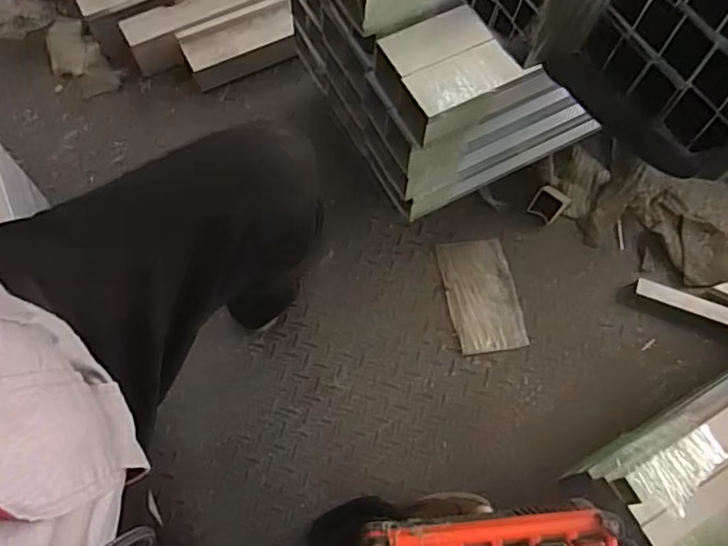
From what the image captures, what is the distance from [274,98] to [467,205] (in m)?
0.43

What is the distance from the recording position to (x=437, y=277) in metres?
1.05

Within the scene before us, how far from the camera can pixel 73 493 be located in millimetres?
263

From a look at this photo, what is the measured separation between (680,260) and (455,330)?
1.355ft

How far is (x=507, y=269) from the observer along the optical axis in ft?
3.48

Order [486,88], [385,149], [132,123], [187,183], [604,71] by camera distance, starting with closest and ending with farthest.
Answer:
[604,71], [187,183], [486,88], [385,149], [132,123]

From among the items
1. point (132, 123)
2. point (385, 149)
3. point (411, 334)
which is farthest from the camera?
point (132, 123)

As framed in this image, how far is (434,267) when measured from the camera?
1.06m

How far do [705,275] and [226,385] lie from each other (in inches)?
32.13

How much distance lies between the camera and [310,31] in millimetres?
1023

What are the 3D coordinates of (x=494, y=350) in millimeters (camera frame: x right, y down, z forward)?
(212, 126, 1010)

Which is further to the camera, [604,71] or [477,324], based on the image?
[477,324]

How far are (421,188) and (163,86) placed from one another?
1.860 ft

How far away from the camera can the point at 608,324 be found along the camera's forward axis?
102.5cm

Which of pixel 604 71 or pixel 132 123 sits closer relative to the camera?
pixel 604 71

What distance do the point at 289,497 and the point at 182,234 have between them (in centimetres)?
53.8

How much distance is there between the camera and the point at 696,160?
0.44 m

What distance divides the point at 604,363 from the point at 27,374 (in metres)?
0.92

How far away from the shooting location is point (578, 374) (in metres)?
1.00

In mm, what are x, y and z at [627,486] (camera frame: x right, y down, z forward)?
(274, 222, 645)

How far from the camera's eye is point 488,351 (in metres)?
1.01

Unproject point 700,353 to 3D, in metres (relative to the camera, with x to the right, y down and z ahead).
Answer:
(0.538, 0.129, 0.994)
